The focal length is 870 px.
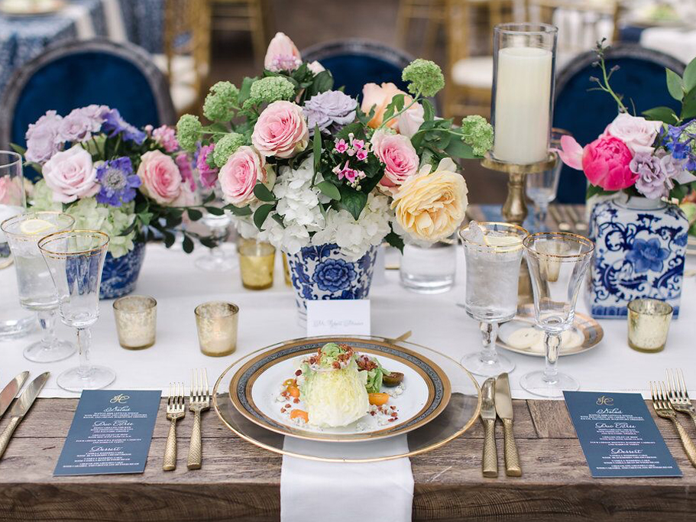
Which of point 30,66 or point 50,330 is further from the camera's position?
point 30,66

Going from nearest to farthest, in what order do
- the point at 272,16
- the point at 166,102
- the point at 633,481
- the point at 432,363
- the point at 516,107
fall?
the point at 633,481 → the point at 432,363 → the point at 516,107 → the point at 166,102 → the point at 272,16

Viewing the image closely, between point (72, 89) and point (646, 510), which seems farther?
point (72, 89)

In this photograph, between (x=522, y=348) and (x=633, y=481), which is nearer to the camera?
(x=633, y=481)

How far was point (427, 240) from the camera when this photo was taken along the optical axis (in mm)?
1203

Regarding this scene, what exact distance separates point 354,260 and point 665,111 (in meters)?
0.55

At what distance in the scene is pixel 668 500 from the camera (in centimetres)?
101

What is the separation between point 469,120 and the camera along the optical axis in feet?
4.15

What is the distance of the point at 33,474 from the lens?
101 centimetres

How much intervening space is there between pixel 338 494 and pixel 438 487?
0.38 feet

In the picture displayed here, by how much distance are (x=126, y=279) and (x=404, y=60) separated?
1.02 metres

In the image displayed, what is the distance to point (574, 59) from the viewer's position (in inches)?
85.8

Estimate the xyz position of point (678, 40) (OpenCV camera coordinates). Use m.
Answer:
(1.31, -0.87, 3.45)

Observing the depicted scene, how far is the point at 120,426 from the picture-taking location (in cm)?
111

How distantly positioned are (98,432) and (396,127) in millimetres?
605

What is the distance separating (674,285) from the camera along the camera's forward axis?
1.40 m

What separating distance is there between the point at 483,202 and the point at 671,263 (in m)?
2.64

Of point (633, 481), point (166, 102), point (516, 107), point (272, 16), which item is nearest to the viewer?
point (633, 481)

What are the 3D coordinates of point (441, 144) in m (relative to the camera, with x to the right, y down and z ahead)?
(0.14, -0.17, 1.28)

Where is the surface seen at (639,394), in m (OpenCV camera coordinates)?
(0.40, 0.18, 1.18)

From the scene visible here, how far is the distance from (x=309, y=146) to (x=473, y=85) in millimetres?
3003

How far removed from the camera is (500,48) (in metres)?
1.44

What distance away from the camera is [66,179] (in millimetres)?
1364
